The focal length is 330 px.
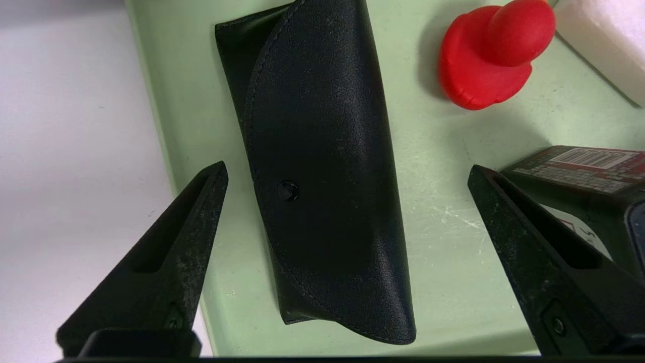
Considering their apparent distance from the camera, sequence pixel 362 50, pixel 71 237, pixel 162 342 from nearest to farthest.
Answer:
1. pixel 162 342
2. pixel 362 50
3. pixel 71 237

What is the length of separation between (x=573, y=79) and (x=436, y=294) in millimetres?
143

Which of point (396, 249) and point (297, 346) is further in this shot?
point (297, 346)

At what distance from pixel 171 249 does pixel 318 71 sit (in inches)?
3.61

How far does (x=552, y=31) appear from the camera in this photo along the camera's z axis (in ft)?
0.44

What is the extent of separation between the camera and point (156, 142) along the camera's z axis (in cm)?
17.4

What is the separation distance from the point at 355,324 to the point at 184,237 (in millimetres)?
108

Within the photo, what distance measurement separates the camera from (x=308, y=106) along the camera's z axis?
13.9 centimetres

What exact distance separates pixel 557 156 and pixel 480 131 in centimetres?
3.8

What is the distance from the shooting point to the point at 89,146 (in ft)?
0.57

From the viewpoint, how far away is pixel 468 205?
0.18m

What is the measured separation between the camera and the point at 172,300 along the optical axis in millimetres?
74

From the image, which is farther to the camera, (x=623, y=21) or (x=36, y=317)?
(x=36, y=317)

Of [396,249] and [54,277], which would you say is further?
[54,277]

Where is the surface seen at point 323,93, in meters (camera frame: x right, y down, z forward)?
(0.001, -0.038, 0.137)

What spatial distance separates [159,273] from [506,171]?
172 millimetres

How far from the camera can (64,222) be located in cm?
17.9

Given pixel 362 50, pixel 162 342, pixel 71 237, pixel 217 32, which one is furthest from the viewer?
pixel 71 237

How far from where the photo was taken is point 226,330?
192 mm

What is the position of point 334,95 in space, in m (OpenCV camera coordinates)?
(0.005, -0.037, 0.137)

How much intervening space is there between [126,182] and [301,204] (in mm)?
102

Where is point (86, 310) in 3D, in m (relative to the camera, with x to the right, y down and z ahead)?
(-0.046, 0.025, 0.063)

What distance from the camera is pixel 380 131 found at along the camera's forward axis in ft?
0.47
